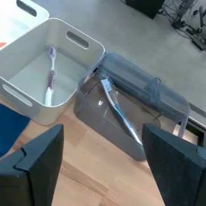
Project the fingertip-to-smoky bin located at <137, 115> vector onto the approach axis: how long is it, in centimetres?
27.6 centimetres
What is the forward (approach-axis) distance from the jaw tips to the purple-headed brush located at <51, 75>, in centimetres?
29.2 centimetres
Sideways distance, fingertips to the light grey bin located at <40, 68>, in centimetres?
left 11.9 centimetres
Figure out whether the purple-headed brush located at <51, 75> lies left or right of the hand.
left
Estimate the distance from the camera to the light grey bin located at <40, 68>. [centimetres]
40.5 centimetres
